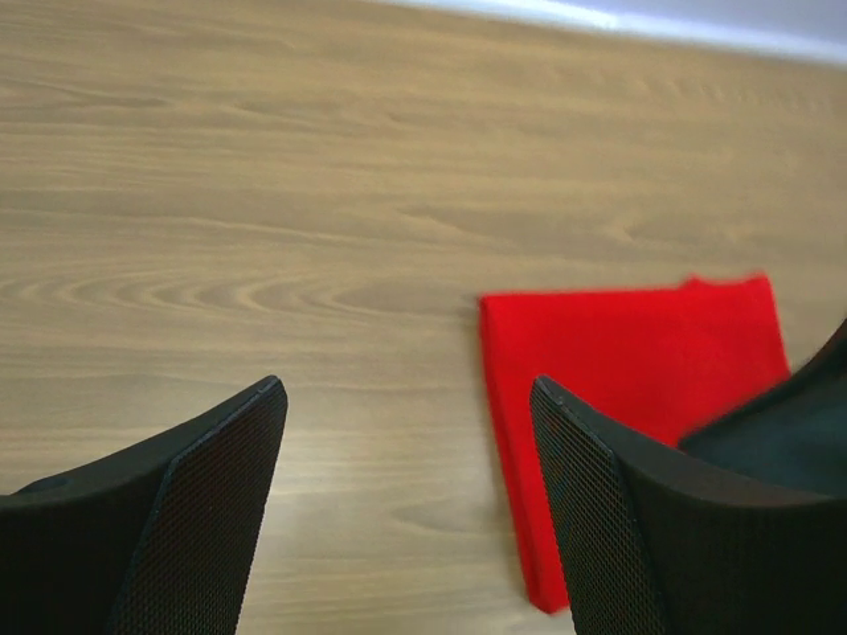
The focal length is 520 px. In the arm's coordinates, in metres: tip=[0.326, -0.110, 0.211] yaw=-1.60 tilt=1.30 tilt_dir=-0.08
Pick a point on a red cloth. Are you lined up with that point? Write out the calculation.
Red cloth: at (663, 360)
Spot straight below the gripper: (363, 478)
Gap right in the image ~ 0.210 m
Gap up in the image ~ 0.084 m
Image right, in the arm's axes = (cos(yaw), sin(yaw)) = (cos(-1.60), sin(-1.60)) = (-0.029, -1.000)
Image up, in the arm's axes = (-sin(yaw), cos(yaw)) = (1.000, -0.029)
Move = gap right * image right + gap up * image up = 0.210 * (-0.029, -1.000) + 0.084 * (1.000, -0.029) = (0.078, -0.212) m
Target = tip + move = (0.326, -0.110) + (0.078, -0.212) = (0.404, -0.322) m
Length of the move = sqrt(0.078**2 + (-0.212)**2) = 0.226 m
Lined up (within 0.02 m)? 0.226 >= 0.02, so no
